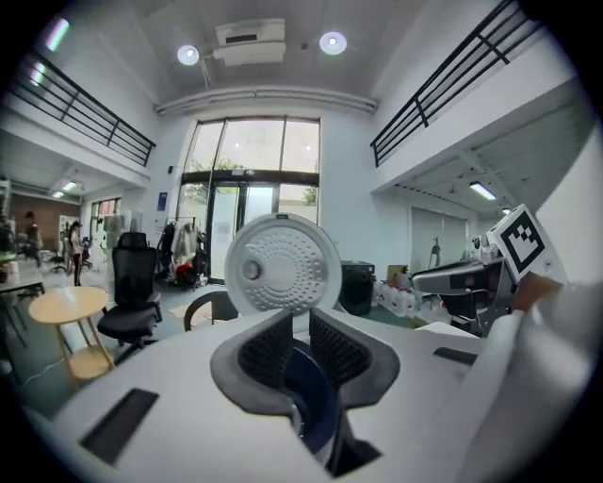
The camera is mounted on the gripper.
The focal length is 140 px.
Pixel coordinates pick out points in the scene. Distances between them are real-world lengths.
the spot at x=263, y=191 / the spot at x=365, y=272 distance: 3.22 metres
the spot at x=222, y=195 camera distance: 3.73 metres
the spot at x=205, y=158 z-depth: 3.69 metres
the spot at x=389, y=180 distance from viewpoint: 2.80 metres
